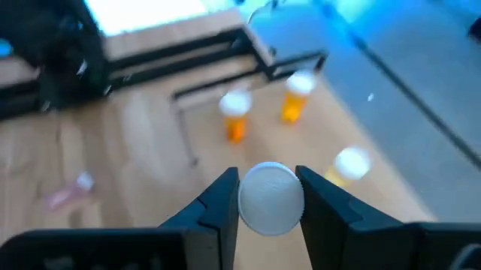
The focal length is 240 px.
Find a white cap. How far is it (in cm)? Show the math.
Pixel: (271, 192)
Opposite edges: (271, 162), (271, 235)
Apparent size = 235 - 162 = 73 px
True size: about 2.7 cm
Depth = focal length * true size / apparent size = 240 * 2.7 / 73 = 8.9 cm
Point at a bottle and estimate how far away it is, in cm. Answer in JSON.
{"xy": [301, 82], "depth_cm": 24.8}
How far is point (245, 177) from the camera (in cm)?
9.3
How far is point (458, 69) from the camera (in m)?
1.819
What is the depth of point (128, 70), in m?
0.512
